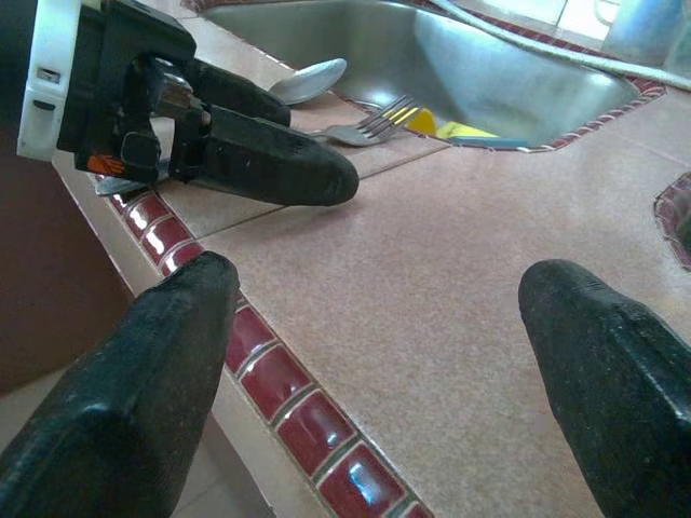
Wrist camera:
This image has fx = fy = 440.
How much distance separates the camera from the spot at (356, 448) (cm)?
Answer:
11.6
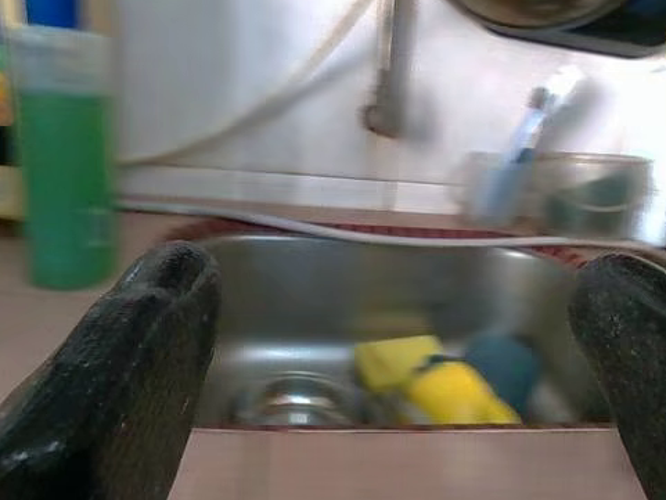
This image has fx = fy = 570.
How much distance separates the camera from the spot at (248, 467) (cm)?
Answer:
24.8
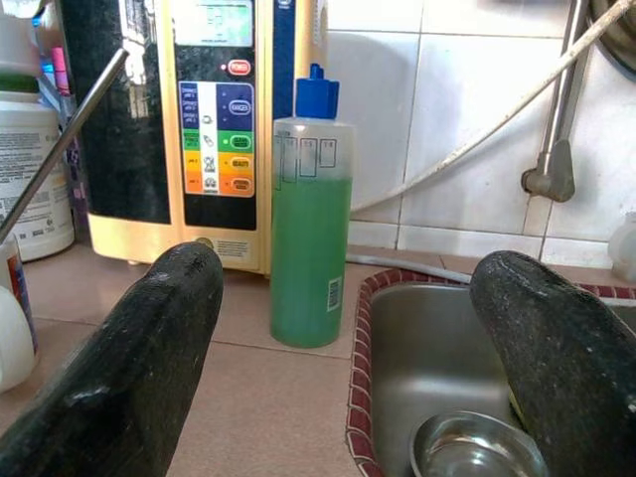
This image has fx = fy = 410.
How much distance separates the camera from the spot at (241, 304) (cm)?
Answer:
37.0
